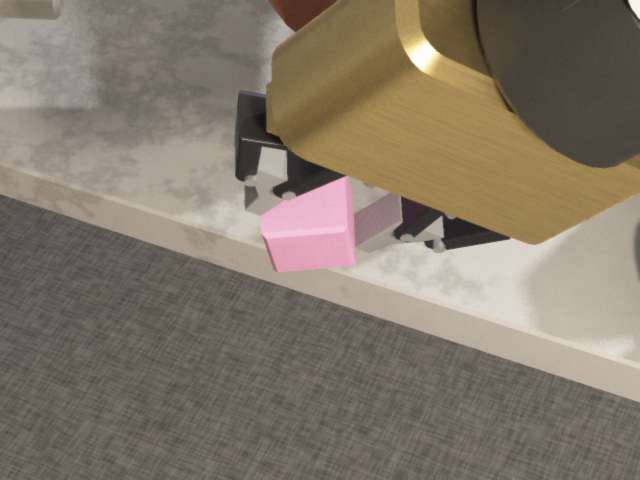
How much distance lies between the block located at (x=312, y=230) and the spot at pixel (x=419, y=97), point to point?
(a) 0.046 m (b) 0.095 m
(b) 0.095 m
Work out how far the block located at (x=312, y=230) is from the camera's viewpoint.
(a) 0.497 m (b) 0.334 m
(a) 0.497 m
Estimate the distance that separates the spot at pixel (x=20, y=29) and the spot at pixel (x=466, y=91).
(a) 2.641 m (b) 1.319 m (c) 0.659 m (d) 0.329 m
(c) 0.659 m
What distance separates the spot at pixel (x=261, y=323) from the camera?
(a) 0.986 m (b) 2.056 m (c) 4.285 m
(b) 2.056 m
I want the one farther from the camera, the spot at pixel (x=477, y=163) or the spot at pixel (x=369, y=261).
(a) the spot at pixel (x=477, y=163) (b) the spot at pixel (x=369, y=261)
(b) the spot at pixel (x=369, y=261)
Tell me the distance from the viewpoint to the spot at pixel (x=466, y=91).
(a) 0.199 m (b) 0.096 m (c) 0.412 m
(c) 0.412 m
Could you estimate how far the spot at pixel (x=354, y=230) is from the camera?
(a) 4.124 m (b) 0.527 m (c) 2.077 m (d) 1.046 m
(b) 0.527 m
